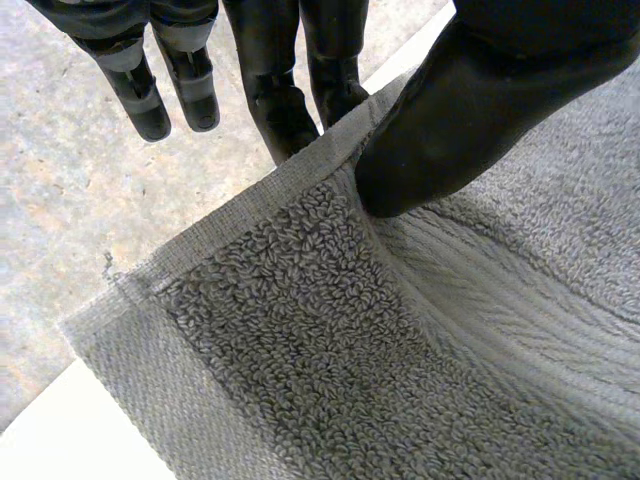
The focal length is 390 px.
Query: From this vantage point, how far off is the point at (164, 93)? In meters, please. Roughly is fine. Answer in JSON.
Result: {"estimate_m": 0.52}
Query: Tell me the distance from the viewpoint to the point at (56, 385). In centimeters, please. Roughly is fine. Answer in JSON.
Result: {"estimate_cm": 48}
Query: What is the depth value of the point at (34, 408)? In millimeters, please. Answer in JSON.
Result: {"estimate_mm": 468}
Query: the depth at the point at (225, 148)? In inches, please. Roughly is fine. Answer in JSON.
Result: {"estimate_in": 23}
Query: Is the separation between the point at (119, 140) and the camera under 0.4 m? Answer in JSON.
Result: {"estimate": false}
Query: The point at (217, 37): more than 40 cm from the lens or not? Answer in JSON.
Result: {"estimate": true}
